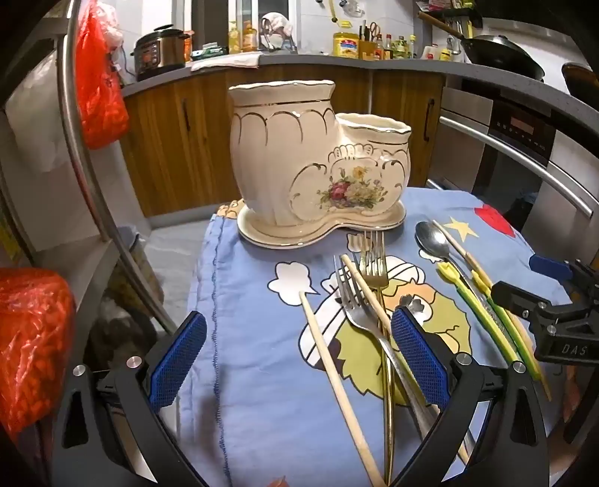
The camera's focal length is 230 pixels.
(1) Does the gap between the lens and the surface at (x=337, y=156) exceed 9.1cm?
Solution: yep
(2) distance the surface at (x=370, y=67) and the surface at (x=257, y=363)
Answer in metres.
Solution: 1.132
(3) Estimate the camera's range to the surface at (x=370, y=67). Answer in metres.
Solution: 0.763
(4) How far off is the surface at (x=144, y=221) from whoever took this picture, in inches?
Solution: 41.0
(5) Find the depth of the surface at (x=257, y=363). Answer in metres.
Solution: 0.139
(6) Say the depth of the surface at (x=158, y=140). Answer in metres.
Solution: 0.817
